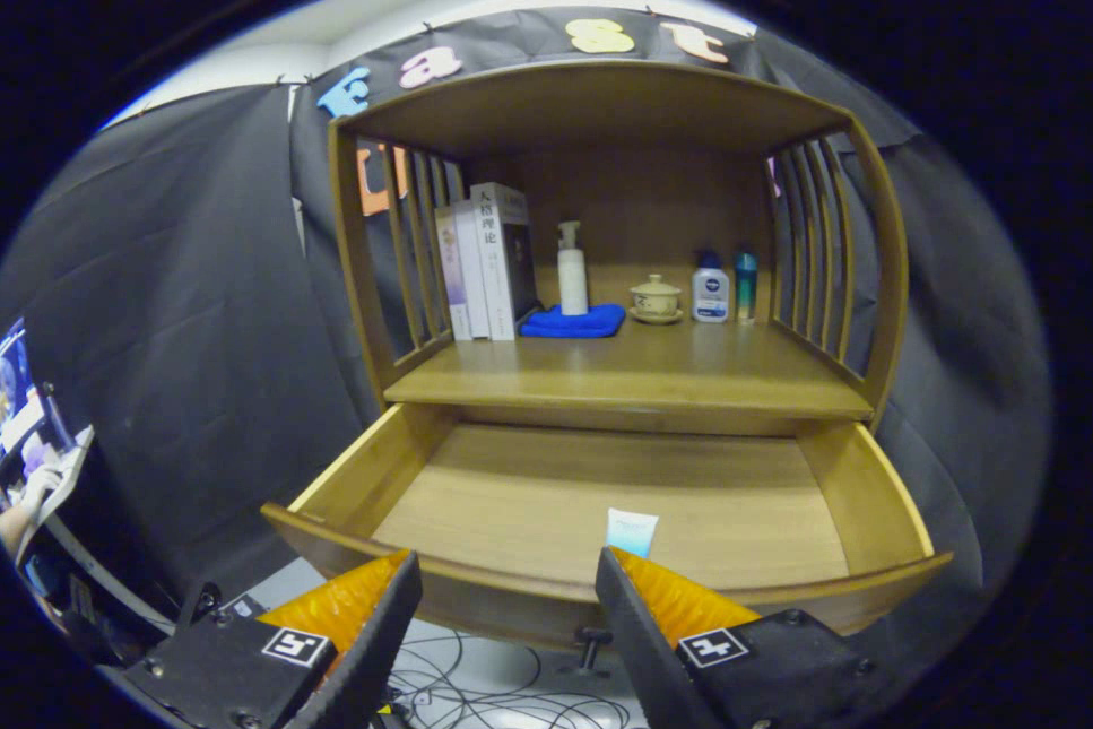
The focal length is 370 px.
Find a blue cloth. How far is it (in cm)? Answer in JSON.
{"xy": [599, 323], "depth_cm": 50.8}
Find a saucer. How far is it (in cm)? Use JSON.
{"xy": [644, 318], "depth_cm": 54.2}
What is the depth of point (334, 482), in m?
0.29
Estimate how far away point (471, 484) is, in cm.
40.7
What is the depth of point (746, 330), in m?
0.49
